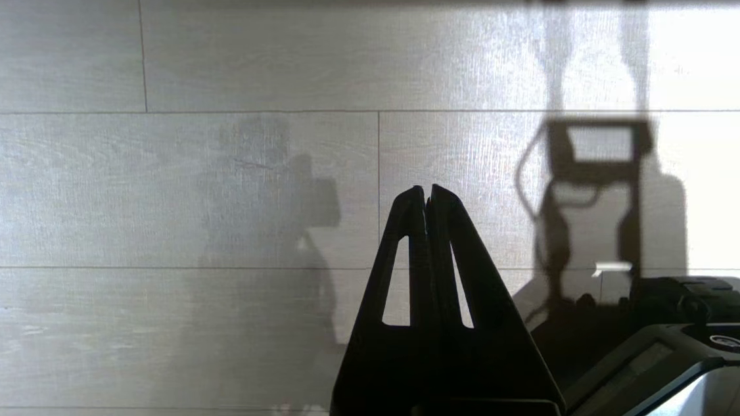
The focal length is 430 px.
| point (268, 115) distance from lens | 536 mm |
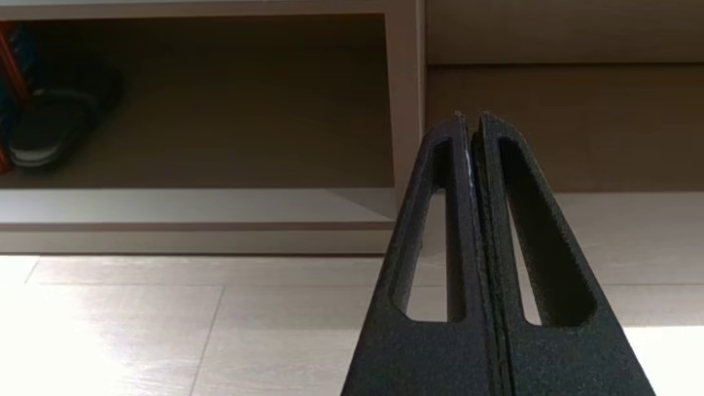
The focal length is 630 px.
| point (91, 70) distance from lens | 1191 mm |
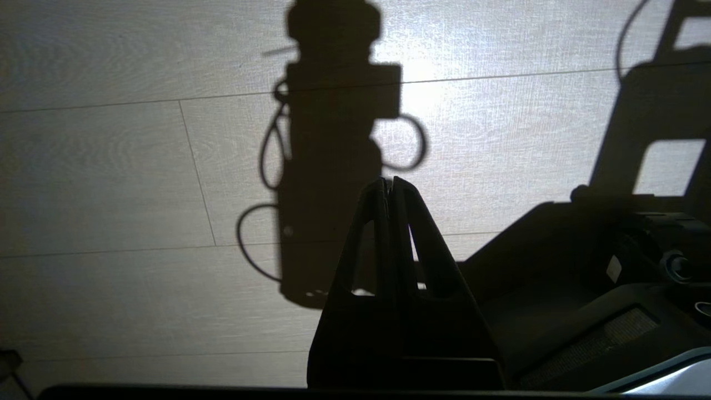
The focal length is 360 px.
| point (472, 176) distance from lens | 456 mm |
